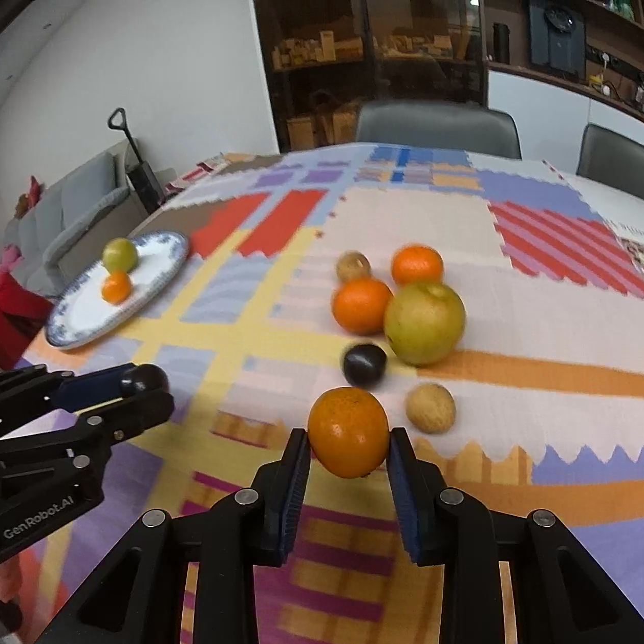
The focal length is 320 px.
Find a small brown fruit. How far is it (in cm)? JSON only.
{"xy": [429, 403], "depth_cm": 15.1}
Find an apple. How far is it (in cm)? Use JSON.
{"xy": [424, 324], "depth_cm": 16.3}
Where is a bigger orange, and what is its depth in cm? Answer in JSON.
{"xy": [415, 262], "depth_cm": 21.2}
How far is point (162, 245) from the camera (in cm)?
33.7
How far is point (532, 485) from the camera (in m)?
0.14
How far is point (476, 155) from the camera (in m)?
0.50
